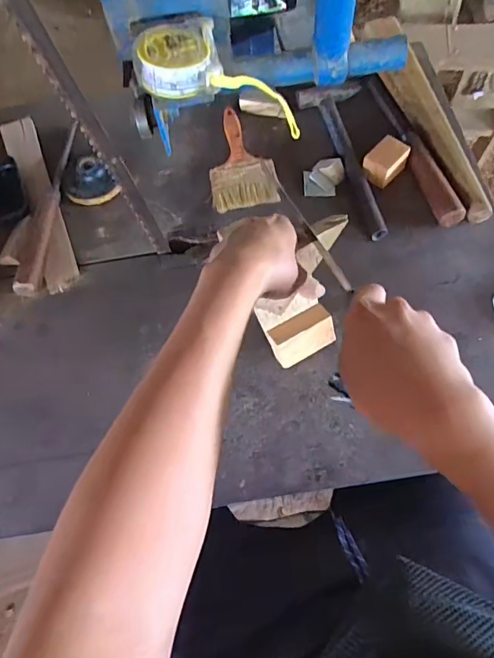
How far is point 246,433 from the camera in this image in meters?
0.505

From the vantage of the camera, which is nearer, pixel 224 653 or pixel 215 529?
pixel 224 653

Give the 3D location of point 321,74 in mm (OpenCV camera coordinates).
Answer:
(64, -220, 397)

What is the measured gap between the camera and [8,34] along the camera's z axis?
1842mm

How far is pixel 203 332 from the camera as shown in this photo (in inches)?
12.05

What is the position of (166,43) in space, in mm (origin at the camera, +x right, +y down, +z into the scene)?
(-62, -220, 353)

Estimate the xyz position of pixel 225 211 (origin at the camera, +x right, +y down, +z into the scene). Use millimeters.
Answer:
(-29, -158, 619)

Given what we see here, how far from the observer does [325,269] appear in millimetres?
581

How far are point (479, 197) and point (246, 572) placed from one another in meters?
0.536

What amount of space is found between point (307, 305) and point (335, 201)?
0.184 meters

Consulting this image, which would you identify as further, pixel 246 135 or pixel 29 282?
pixel 246 135

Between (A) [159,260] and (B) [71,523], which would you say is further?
(A) [159,260]

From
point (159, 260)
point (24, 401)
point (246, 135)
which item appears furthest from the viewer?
point (246, 135)

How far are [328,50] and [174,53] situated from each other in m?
0.127

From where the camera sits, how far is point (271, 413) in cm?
51.5

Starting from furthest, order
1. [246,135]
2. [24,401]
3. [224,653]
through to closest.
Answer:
1. [246,135]
2. [24,401]
3. [224,653]

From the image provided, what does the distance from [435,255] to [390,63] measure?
25.2cm

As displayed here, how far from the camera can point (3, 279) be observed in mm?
598

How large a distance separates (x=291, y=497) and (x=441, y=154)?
90.4cm

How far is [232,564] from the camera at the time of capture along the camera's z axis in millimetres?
548

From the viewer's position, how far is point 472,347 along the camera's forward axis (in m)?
0.539

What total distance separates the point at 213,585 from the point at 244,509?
637 millimetres

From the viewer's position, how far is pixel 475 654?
30.9cm
